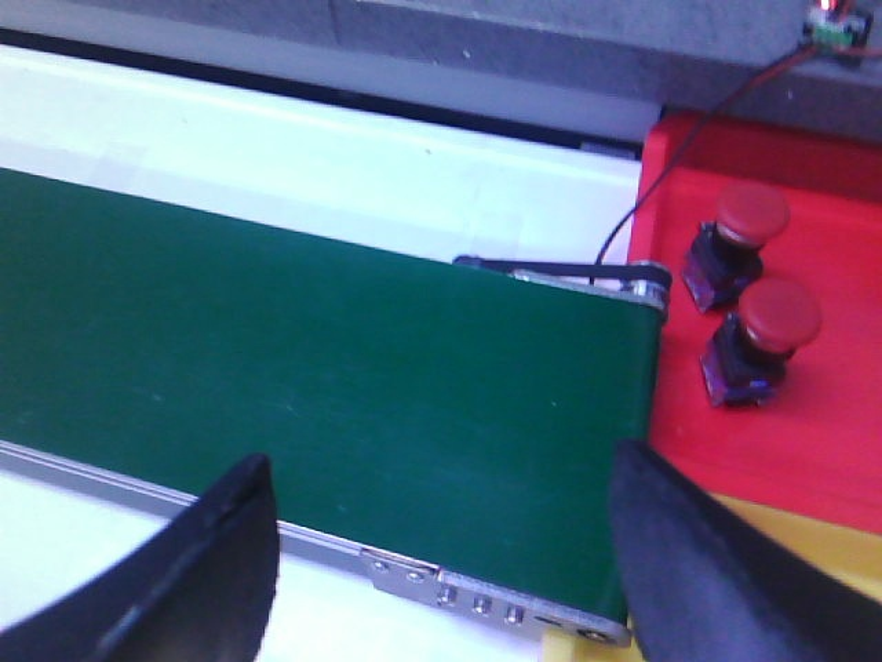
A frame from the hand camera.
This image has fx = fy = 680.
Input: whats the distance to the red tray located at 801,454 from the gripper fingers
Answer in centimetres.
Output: 32.4 centimetres
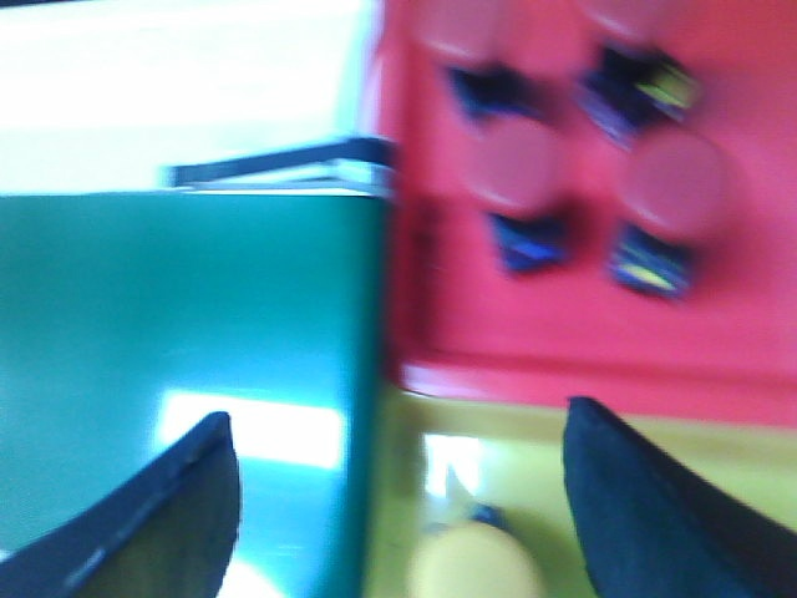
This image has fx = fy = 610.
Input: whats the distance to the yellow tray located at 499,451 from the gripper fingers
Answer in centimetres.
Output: 16.3 centimetres
